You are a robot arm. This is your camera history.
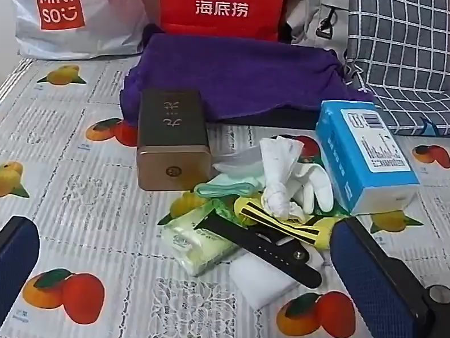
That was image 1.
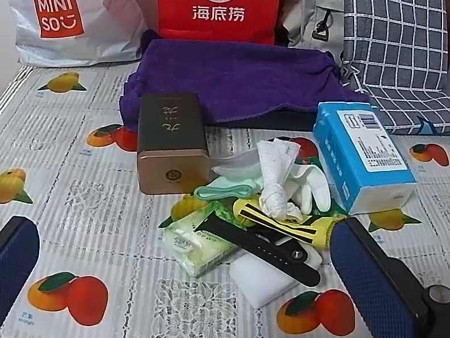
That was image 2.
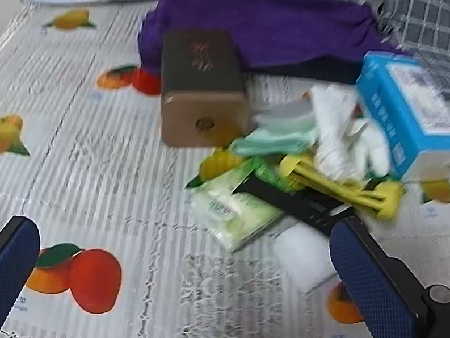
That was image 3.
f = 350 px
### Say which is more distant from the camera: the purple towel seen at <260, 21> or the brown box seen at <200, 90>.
The purple towel

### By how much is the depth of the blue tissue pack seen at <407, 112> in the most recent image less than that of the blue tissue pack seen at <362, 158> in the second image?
6.7 cm

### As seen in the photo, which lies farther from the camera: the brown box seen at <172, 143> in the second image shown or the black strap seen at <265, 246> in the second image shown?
The brown box

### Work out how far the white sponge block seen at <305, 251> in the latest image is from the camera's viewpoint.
23.8 cm

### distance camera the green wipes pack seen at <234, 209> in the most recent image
26.8 cm

